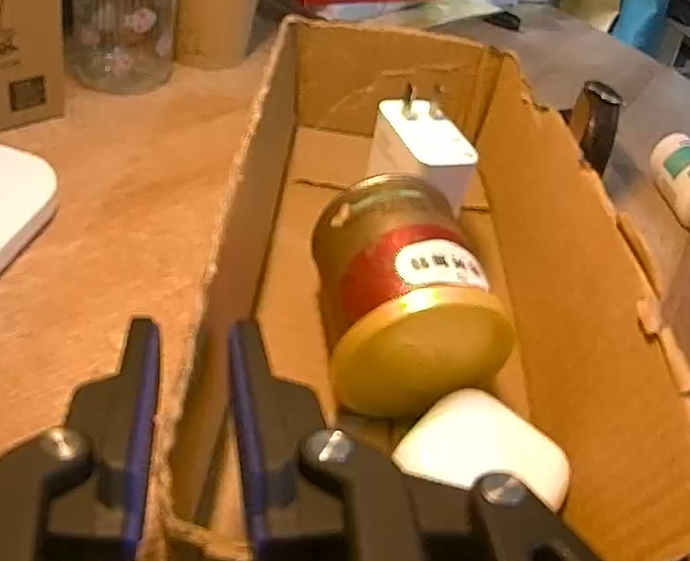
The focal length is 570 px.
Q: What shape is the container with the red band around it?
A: Cylindrical
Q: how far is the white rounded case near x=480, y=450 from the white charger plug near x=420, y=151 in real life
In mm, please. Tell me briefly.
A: Estimated: 109 mm.
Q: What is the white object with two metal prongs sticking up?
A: A charger plug
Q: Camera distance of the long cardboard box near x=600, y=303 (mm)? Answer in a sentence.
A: The long cardboard box near x=600, y=303 sits about 175 mm away.
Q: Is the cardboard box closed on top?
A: No, it's open
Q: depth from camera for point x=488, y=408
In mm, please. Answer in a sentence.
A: The depth is 165 mm.
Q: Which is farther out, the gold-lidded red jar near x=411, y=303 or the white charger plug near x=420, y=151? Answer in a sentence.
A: I'd go with the white charger plug.
